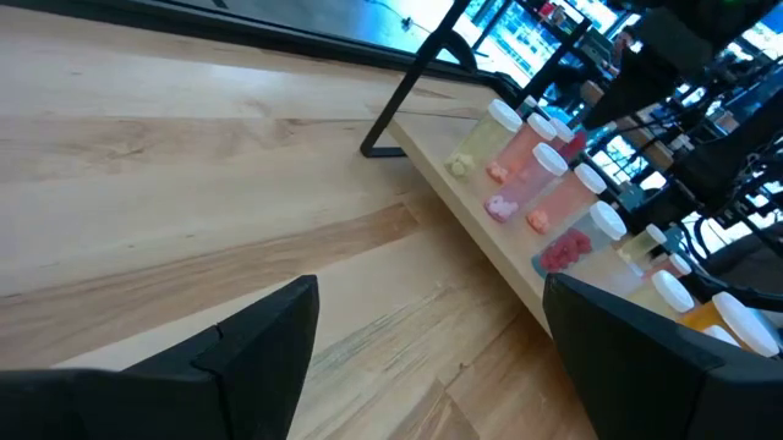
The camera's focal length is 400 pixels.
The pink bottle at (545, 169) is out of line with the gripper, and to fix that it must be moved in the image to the left.
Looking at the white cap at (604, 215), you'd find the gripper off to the left in this shot.
